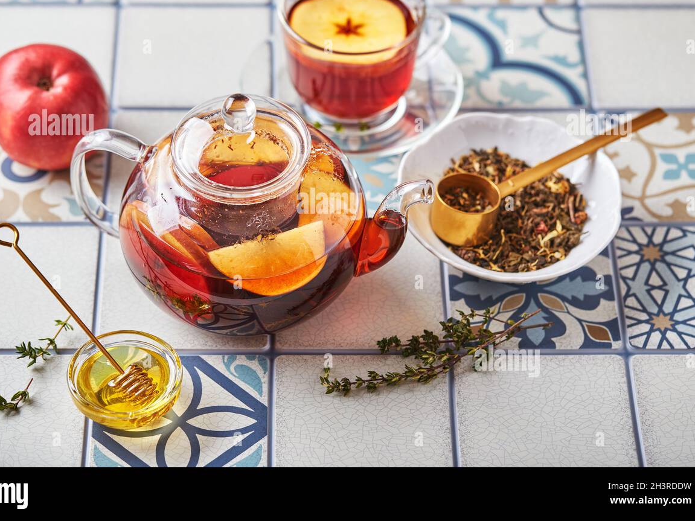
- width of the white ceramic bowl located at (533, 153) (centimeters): 13.7
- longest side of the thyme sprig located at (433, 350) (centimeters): 13.2
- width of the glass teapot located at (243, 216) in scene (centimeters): 17.8
